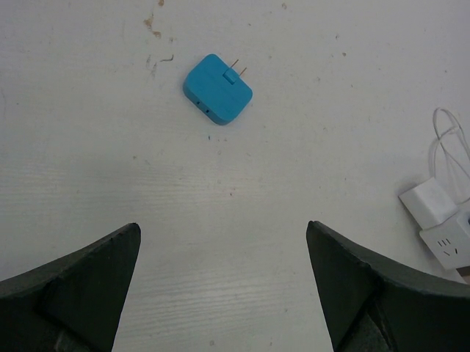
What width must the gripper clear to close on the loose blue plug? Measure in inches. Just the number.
2.5
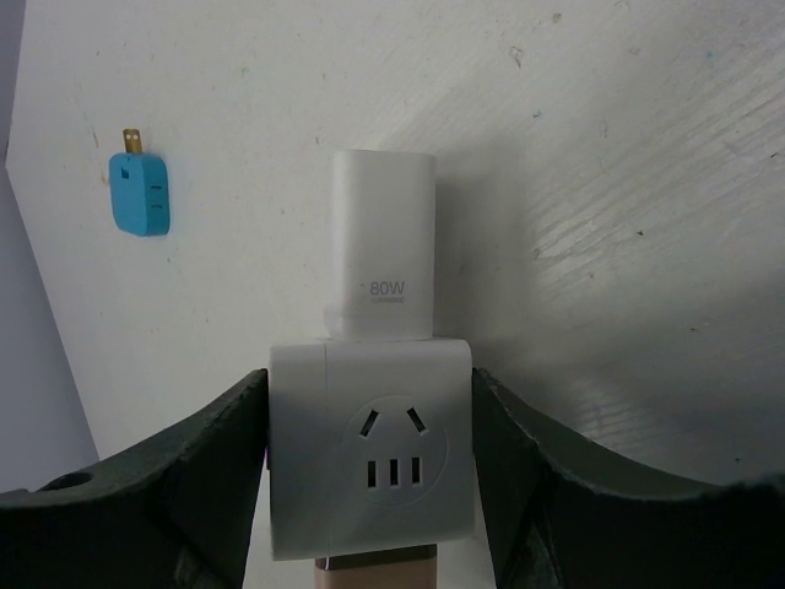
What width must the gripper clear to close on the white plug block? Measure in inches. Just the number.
1.2
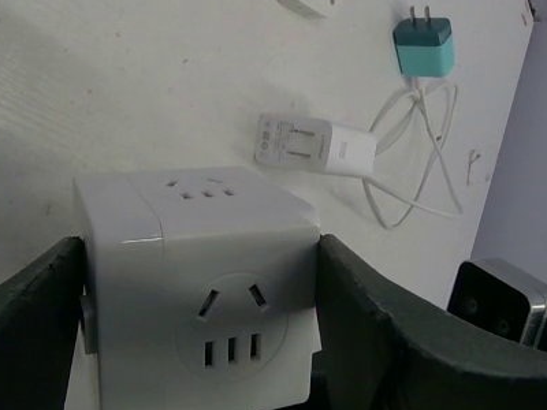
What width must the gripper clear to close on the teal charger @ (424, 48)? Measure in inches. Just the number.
1.8
